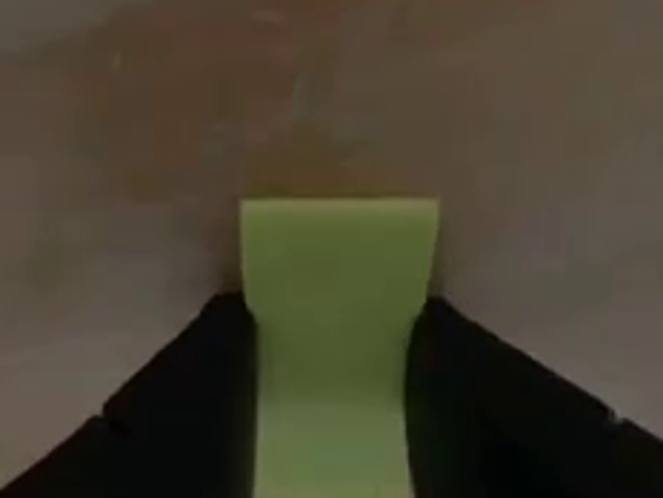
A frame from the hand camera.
Q1. depth of pixel (607, 316)
Use cm.
A1. Its depth is about 11.5 cm.

Q2. How far into the scene is pixel (650, 147), counting from the camera? Use cm.
A2. Looks like 10.2 cm.

Q3. I'm wondering how far pixel (618, 193) is from pixel (650, 147). Use cm.
A3. Looks like 0.6 cm.

Q4. Is pixel (195, 4) at less than 4.2 cm from the camera? Return a boolean.
A4. False

Q5. What's the camera depth reading for pixel (415, 161)? Use cm.
A5. It's roughly 10.2 cm from the lens.

Q6. depth from camera for pixel (230, 233)
Use cm.
A6. Somewhere near 10.6 cm.

Q7. Let me know the depth of pixel (392, 376). Use cm.
A7. Roughly 11.2 cm from the viewpoint.

Q8. Guess how far pixel (618, 193) is from the lens. Use cm.
A8. That's 10.5 cm.

